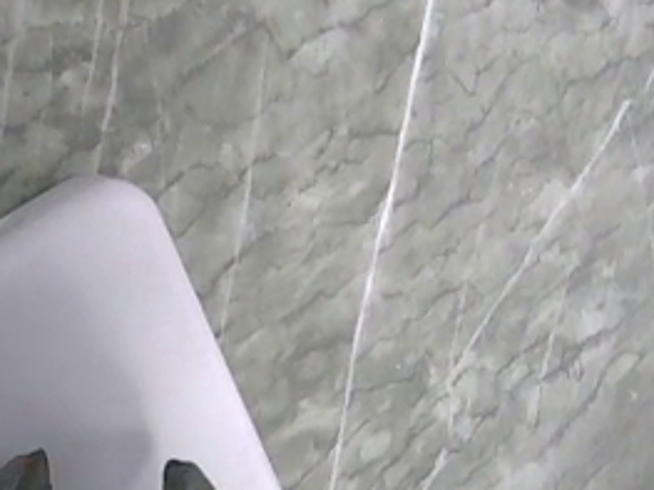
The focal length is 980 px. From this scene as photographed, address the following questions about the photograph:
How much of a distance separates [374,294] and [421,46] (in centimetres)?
5.4

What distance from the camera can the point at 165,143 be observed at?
176 millimetres

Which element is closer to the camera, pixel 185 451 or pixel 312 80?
pixel 185 451

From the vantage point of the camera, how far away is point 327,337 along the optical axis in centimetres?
21.2

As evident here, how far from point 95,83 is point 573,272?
0.155 m

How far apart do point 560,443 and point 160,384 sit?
161 mm

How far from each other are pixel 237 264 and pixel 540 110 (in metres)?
0.099

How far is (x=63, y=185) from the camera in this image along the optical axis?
151 millimetres

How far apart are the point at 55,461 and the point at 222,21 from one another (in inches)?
3.36

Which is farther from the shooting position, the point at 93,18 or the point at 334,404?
the point at 334,404

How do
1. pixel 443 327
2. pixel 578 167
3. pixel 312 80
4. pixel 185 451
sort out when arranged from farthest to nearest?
pixel 578 167 > pixel 443 327 > pixel 312 80 > pixel 185 451

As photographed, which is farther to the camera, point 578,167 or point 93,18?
point 578,167

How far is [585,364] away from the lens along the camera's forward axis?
0.287 meters

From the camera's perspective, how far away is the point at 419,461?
0.791 ft

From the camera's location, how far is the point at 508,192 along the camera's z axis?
250mm

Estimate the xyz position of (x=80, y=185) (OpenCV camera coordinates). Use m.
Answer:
(-0.038, -0.009, 0.150)

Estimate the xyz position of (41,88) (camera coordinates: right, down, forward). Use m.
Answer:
(-0.047, -0.026, 0.157)

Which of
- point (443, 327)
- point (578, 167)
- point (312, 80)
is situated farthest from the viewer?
point (578, 167)

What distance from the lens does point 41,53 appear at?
15.7 cm

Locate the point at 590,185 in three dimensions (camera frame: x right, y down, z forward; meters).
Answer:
(0.067, -0.015, 0.275)

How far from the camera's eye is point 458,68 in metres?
0.231

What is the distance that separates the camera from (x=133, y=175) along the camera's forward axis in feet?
0.564

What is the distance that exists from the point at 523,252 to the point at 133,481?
0.134 meters
